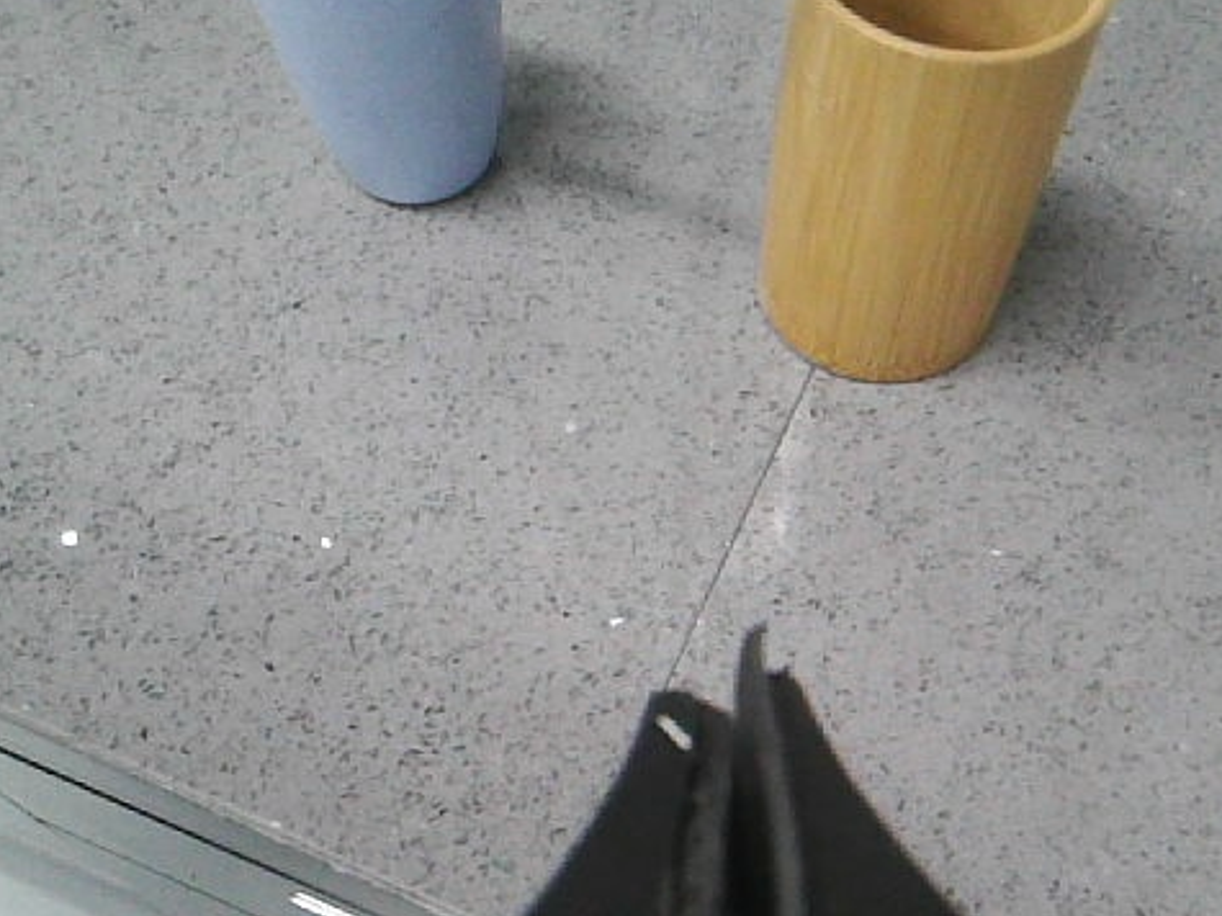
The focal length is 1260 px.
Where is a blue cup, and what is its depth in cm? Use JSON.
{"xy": [384, 34], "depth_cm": 36.7}
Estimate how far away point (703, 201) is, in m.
0.449
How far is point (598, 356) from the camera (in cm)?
41.0
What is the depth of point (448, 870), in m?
0.319
